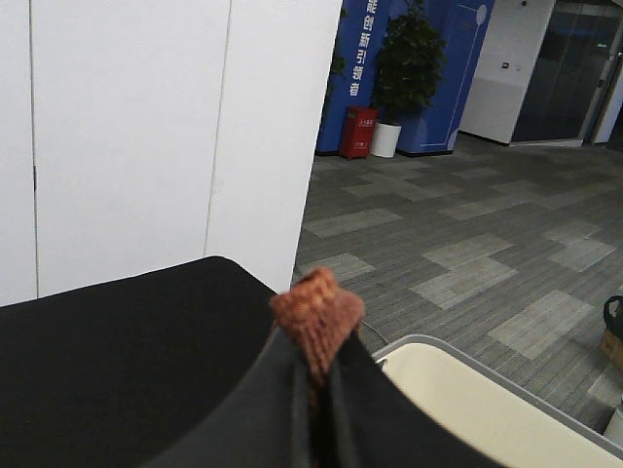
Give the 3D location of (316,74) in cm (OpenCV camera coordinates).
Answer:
(2.0, -40.2, 140.6)

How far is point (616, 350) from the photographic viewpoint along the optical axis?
97.00 inches

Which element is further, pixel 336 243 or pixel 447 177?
pixel 447 177

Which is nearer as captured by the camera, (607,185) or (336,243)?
(336,243)

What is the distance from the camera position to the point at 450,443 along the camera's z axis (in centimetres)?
6.4

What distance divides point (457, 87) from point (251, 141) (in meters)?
5.345

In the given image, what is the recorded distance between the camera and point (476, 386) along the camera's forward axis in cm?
66.8

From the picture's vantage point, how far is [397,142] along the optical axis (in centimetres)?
596.1

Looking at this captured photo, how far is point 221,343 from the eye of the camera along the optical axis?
942 millimetres

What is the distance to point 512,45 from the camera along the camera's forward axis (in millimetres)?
6748

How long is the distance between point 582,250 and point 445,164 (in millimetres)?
2165

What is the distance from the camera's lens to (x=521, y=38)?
6652 millimetres

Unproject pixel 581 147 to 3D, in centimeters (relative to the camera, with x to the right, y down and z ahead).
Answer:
(456.9, -108.8, 815.6)

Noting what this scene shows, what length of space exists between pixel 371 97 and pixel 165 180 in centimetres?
463.2

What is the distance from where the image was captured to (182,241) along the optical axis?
4.062 feet

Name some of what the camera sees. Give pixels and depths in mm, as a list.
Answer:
- towel [316, 312]: 95 mm

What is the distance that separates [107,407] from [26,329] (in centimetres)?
26.5

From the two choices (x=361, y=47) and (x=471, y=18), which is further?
(x=471, y=18)
